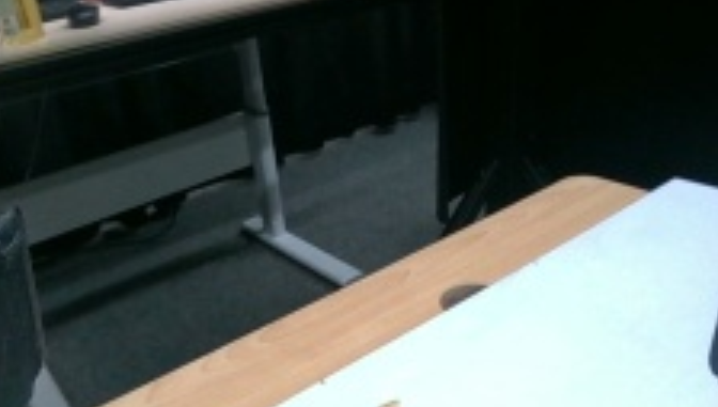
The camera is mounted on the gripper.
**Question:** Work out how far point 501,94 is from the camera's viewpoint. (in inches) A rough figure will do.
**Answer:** The camera sees point 501,94 at a depth of 59 inches.

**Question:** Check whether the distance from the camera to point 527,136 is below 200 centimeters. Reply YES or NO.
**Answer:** YES

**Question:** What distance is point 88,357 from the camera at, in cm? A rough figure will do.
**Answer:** Measured from the camera, point 88,357 is 158 centimeters away.

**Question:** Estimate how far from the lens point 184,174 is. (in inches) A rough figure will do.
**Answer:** In camera coordinates, point 184,174 has a depth of 74 inches.

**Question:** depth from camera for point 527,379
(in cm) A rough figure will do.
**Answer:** The camera sees point 527,379 at a depth of 40 centimeters.

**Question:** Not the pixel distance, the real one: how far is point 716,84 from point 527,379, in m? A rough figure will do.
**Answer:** A string stretched from point 716,84 to point 527,379 would measure 0.97 meters.

